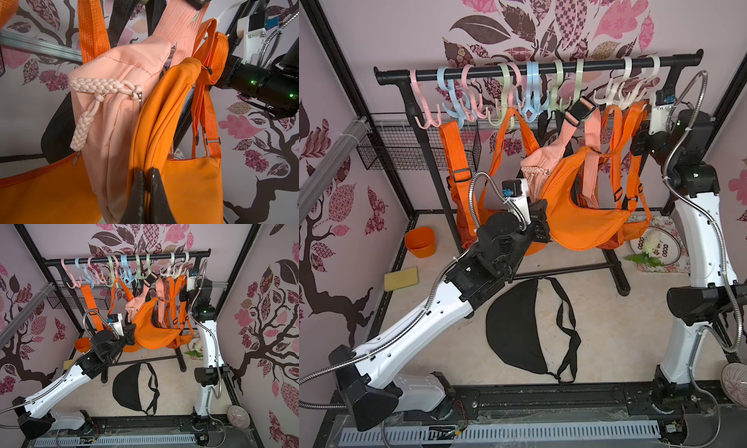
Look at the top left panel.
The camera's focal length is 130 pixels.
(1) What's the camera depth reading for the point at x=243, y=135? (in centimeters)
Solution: 62.4 cm
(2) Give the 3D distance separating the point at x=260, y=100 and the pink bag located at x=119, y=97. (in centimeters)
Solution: 28.3 cm
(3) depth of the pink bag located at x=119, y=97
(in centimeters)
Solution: 12.6 cm
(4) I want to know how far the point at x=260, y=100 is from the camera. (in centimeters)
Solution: 25.7 cm
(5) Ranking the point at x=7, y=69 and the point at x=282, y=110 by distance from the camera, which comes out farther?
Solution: the point at x=7, y=69
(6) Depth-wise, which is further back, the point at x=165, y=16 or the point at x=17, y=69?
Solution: the point at x=17, y=69
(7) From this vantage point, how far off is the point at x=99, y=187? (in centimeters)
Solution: 13.9 cm
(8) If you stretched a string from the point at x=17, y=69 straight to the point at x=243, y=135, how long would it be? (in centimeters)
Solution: 92.7 cm
